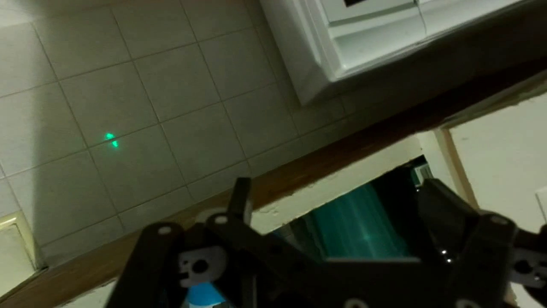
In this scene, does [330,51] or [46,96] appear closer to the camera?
[330,51]

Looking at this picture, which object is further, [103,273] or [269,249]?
[103,273]

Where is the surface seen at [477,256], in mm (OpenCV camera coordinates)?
(57, 29, 88)

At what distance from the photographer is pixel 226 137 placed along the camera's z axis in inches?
21.57

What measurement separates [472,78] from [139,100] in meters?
0.714

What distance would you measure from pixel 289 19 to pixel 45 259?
0.500 metres

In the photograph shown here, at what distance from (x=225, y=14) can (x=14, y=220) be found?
46.2cm

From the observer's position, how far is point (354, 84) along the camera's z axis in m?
0.540

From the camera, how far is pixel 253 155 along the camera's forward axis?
1.838 feet

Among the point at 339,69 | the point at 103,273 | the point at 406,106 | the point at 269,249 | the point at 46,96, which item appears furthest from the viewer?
the point at 406,106

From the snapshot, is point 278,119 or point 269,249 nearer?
point 269,249

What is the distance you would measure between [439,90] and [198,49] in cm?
52.1

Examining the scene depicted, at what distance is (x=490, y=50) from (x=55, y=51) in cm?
89.2

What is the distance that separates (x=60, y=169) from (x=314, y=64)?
406 mm

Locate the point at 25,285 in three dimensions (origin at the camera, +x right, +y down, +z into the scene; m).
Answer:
(-0.305, 0.159, 0.383)

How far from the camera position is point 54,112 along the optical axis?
47.2 cm

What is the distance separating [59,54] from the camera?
1.573 ft

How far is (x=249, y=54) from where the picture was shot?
1.872 feet

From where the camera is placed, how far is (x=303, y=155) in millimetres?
588

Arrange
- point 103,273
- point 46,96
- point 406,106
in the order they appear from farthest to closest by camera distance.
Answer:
point 406,106 → point 46,96 → point 103,273

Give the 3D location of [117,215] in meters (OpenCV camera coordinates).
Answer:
(-0.246, 0.094, 0.488)

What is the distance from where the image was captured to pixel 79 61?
487mm

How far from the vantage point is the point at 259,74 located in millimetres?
574
